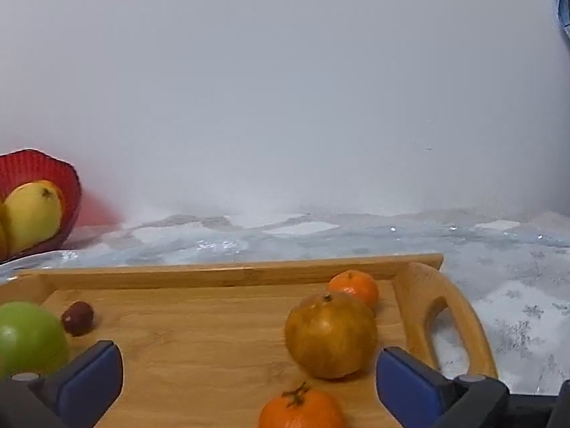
Operator: I'd like to know the distance between the red fruit bowl at (7,172) and the brownish round fruit at (332,335). Use inches. Just the number.
Robot: 23
Operator: How much is the width of the brownish round fruit at (332,335) in inches? Just the number.
Robot: 2
Operator: distance from camera to the brownish round fruit at (332,335) in inches? Just the number.
Robot: 10
